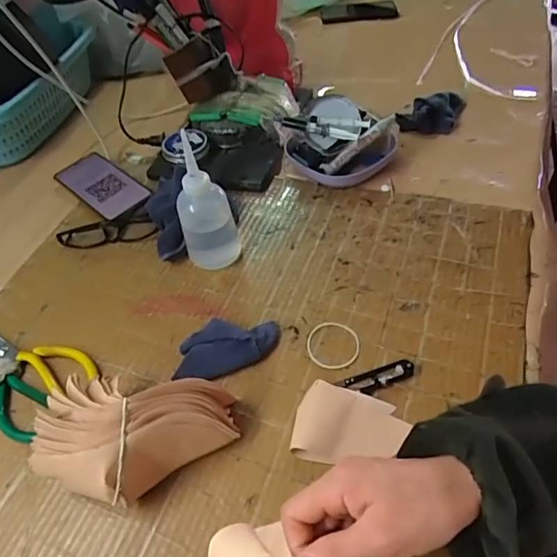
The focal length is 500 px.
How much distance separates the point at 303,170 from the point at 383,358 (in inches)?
12.47

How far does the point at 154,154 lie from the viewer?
2.565ft

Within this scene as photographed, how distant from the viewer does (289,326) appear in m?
0.544

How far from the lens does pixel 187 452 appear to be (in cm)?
43.8

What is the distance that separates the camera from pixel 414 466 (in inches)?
12.26

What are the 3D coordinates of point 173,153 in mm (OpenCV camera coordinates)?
(-152, -181, 719)

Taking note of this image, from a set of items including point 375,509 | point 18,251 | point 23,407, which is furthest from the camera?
point 18,251

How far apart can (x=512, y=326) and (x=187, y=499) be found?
36.0 centimetres

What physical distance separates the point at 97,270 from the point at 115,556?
1.121 feet

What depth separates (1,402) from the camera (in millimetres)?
508

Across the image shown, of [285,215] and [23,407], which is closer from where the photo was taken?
[23,407]

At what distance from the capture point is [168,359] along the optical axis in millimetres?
532

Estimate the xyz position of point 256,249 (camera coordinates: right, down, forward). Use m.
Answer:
(-0.028, -0.036, 0.625)

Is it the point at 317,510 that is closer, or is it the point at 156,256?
the point at 317,510

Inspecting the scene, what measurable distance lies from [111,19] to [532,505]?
0.970 m

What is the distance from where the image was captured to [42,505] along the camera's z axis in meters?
0.443

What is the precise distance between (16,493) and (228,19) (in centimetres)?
79.5

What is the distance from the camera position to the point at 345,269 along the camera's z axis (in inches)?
23.21

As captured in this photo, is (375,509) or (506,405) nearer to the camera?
(375,509)

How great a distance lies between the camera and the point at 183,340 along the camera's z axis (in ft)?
1.782

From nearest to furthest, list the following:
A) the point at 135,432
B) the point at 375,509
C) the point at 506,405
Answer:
1. the point at 375,509
2. the point at 506,405
3. the point at 135,432

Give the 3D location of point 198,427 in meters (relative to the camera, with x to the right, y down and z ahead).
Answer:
(-0.069, 0.128, 0.428)

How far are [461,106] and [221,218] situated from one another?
17.88 inches
